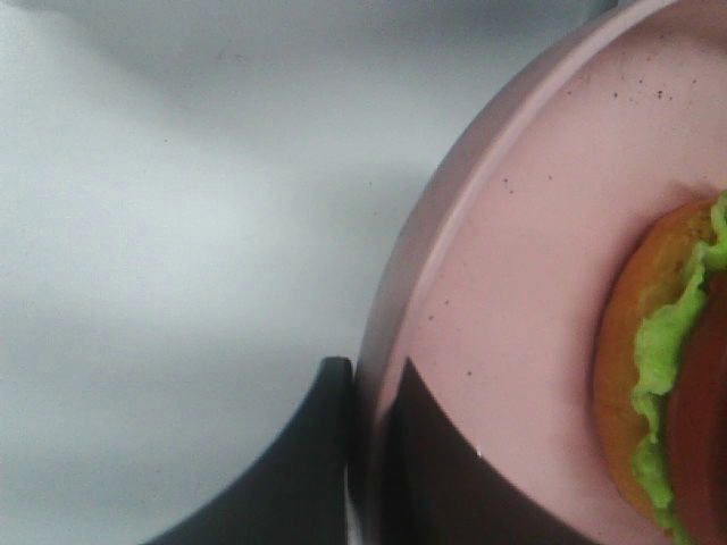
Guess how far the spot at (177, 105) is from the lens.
250 millimetres
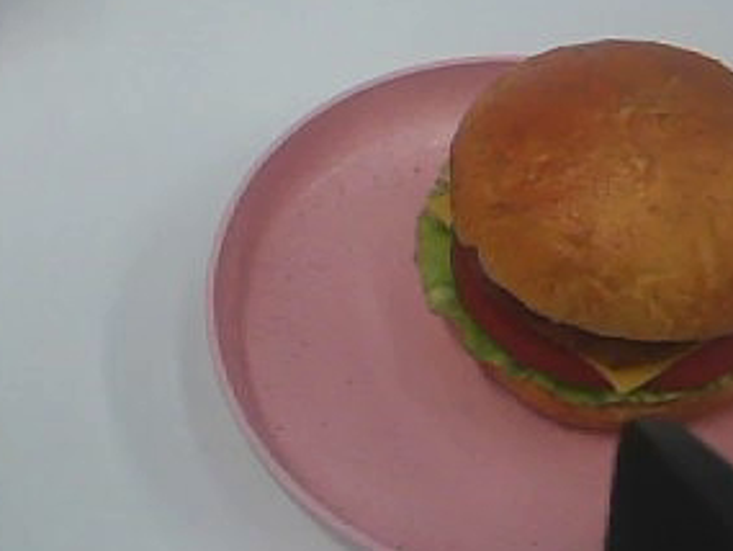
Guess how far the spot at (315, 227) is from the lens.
449 millimetres
